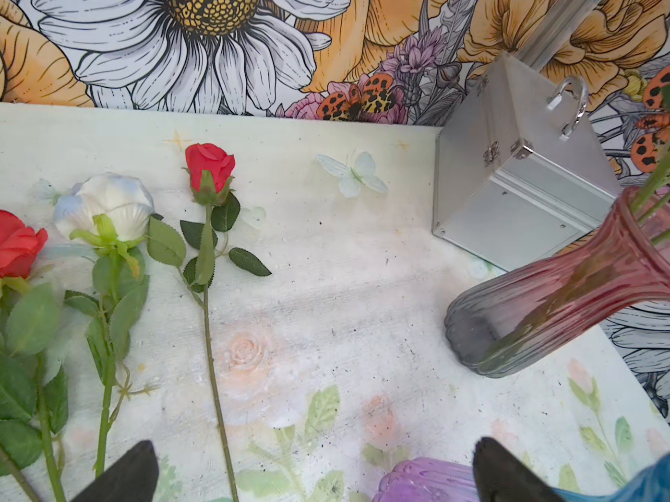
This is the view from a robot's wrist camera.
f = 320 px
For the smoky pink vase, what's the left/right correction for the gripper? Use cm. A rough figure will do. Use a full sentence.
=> The off-center distance of the smoky pink vase from the gripper centerline is 21cm right.
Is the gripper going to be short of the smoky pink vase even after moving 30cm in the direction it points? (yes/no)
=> no
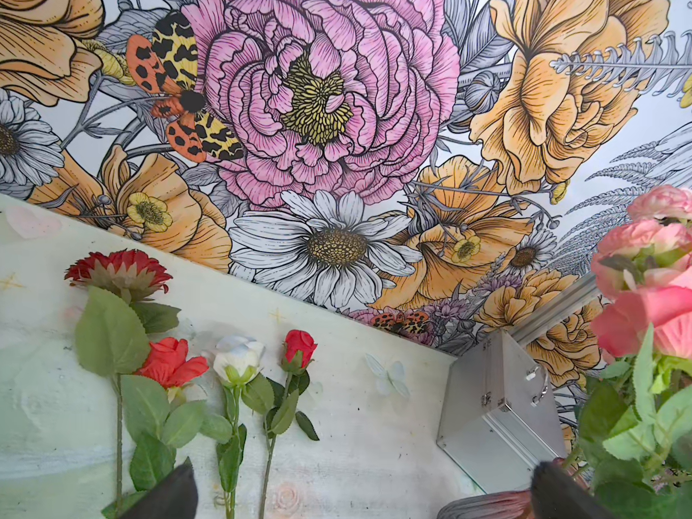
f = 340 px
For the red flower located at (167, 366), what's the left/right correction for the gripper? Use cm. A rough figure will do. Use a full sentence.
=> The off-center distance of the red flower located at (167, 366) from the gripper centerline is 22cm left.
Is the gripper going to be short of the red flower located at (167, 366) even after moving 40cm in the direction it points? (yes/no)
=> no
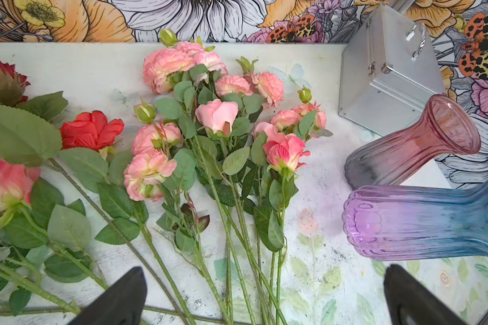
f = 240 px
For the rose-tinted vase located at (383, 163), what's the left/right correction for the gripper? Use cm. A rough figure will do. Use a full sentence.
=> The off-center distance of the rose-tinted vase located at (383, 163) from the gripper centerline is 21cm right.
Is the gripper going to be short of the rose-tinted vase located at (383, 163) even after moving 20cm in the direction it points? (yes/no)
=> yes
